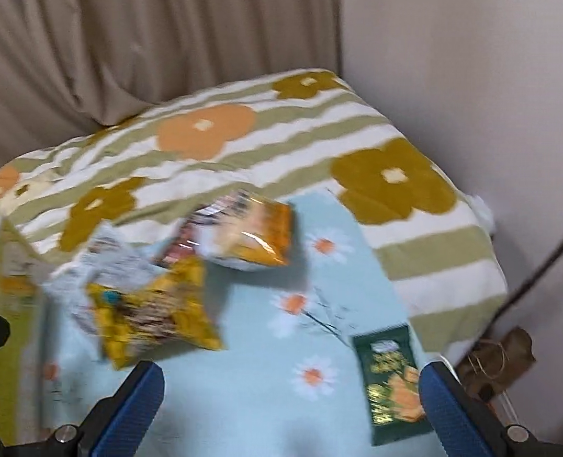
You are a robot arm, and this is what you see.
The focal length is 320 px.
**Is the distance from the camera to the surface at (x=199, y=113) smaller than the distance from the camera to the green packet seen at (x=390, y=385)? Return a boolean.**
False

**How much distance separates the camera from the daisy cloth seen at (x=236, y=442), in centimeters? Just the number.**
20.4

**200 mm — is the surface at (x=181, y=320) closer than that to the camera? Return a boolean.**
False

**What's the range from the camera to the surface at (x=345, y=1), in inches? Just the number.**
37.4

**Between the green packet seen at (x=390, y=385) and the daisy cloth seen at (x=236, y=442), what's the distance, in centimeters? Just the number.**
12.7

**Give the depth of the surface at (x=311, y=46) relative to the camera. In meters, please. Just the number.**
1.169

